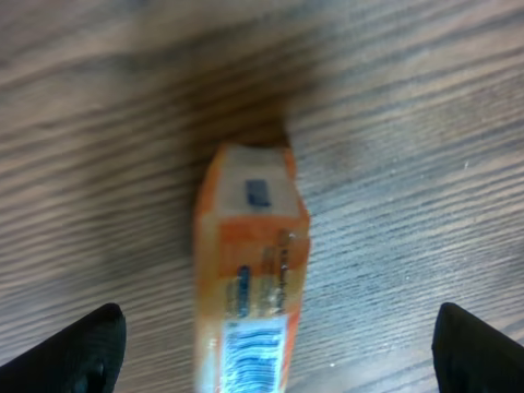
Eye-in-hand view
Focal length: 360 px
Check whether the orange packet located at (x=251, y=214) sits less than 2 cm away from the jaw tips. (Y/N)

N

